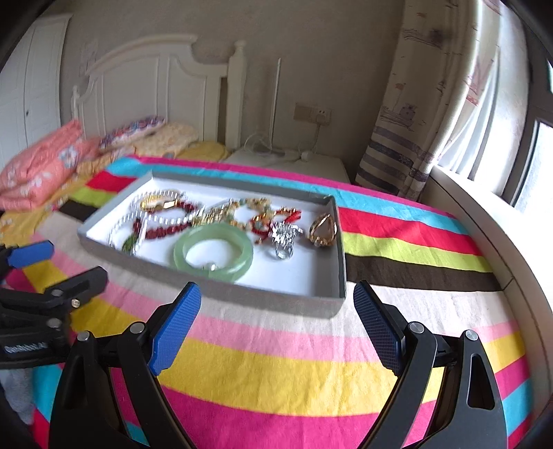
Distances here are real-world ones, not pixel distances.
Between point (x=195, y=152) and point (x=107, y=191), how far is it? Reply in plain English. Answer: I'd say 656mm.
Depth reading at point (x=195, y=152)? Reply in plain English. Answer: Looks like 883mm.
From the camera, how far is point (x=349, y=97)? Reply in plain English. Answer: Estimated at 838mm.
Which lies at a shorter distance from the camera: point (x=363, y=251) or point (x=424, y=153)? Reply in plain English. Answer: Point (x=363, y=251) is nearer.
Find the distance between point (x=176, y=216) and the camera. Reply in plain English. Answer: Looks like 252mm.
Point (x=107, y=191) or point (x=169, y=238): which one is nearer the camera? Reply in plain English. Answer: Point (x=169, y=238) is the nearer one.
